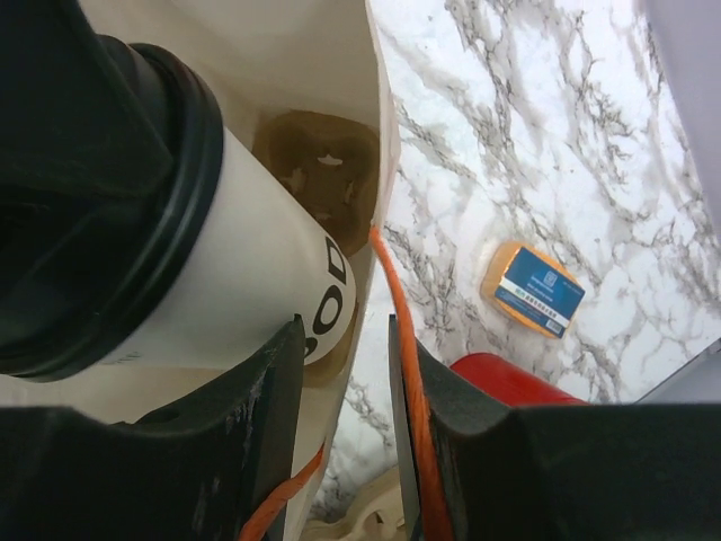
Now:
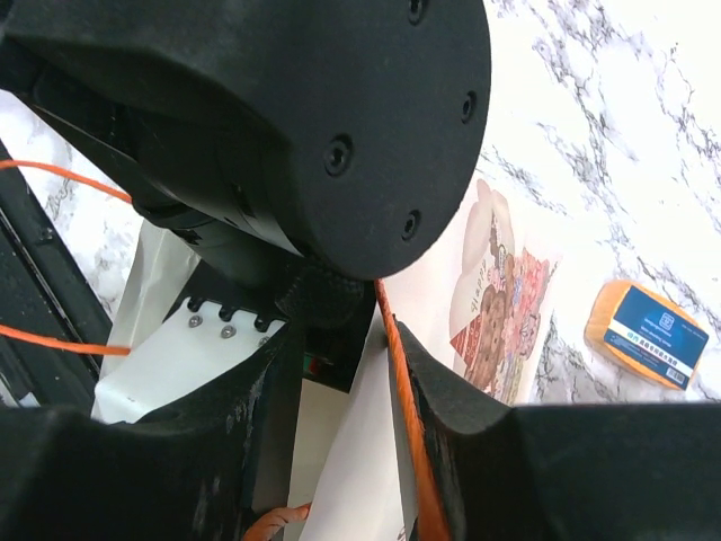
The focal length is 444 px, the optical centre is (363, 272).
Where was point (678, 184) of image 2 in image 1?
[573, 151]
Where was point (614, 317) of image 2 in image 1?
[505, 275]
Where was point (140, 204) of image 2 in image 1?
moved
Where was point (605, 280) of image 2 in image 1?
[502, 240]
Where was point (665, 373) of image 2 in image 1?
[545, 324]
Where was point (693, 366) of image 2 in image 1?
[569, 318]
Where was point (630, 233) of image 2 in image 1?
[526, 197]
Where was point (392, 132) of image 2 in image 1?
moved
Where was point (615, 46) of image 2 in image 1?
[525, 11]
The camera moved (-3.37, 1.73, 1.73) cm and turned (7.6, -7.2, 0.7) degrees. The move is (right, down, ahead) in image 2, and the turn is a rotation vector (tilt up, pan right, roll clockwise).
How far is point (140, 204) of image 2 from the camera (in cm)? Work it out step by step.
Same point in image 1: it moved, so can't triangulate
Estimated depth ≈ 14.0 cm
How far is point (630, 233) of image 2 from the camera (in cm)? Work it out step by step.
Same point in image 1: (526, 197)
Lens distortion: small
With the camera's turn undone = (526, 197) rotated by (-7.6, 7.2, -0.7) degrees = (589, 252)
Shift in x = 589 - 630 = -41 px
Pixels from centre = 589 - 363 = 226 px
Depth = (focal length * move right - pixels from centre * move ahead) / shift = (444 * (-3.37) - 226 * 1.73) / (-41) = (-1496.28 - 390.98) / (-41) = -1887.26 / (-41) = 46.0 cm
